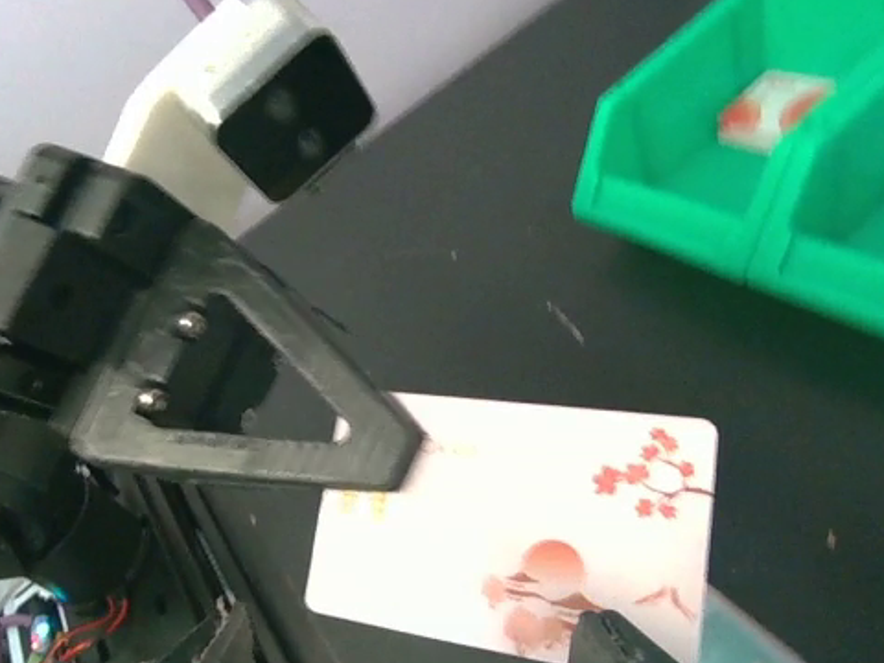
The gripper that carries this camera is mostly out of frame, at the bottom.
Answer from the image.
**my fingertips and the white VIP card at (536, 516): how far apart?
[a] 16 mm
[b] 33 mm
[c] 66 mm**
[c]

